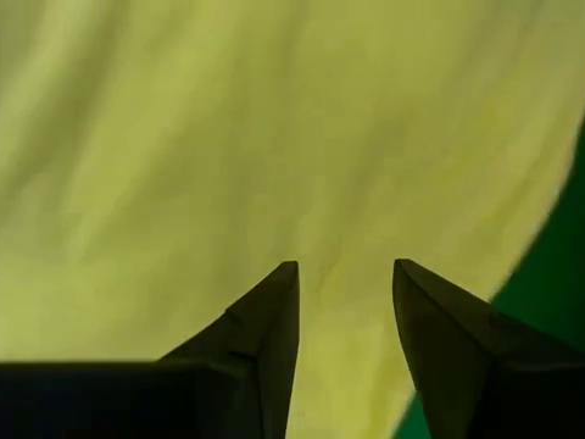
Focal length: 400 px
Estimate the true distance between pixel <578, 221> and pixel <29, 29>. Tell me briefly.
The straight-line distance between pixel <578, 221> and pixel <29, 29> is 0.289 m.
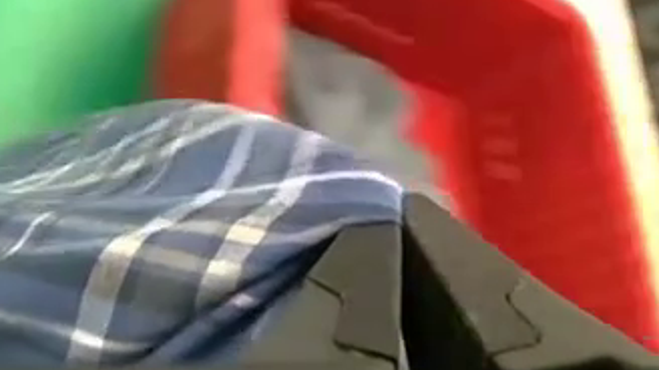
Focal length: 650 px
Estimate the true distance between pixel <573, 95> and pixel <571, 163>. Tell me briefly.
The straight-line distance between pixel <573, 95> and pixel <571, 163> is 0.075 m.
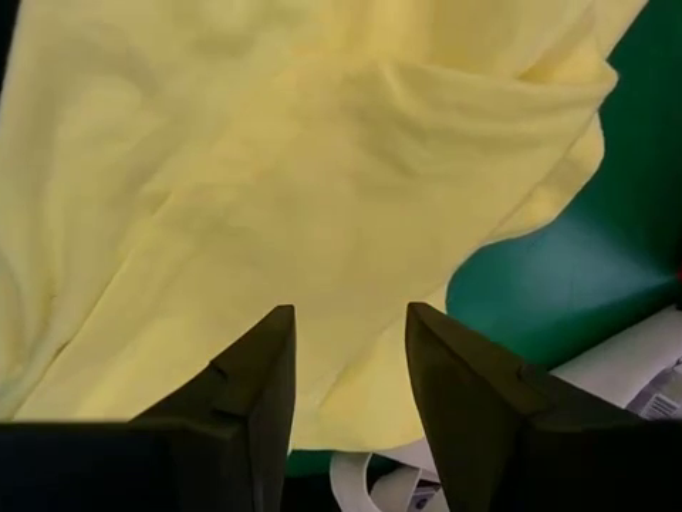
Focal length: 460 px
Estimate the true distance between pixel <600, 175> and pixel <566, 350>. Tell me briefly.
The straight-line distance between pixel <600, 175> and pixel <566, 350> is 0.138 m.
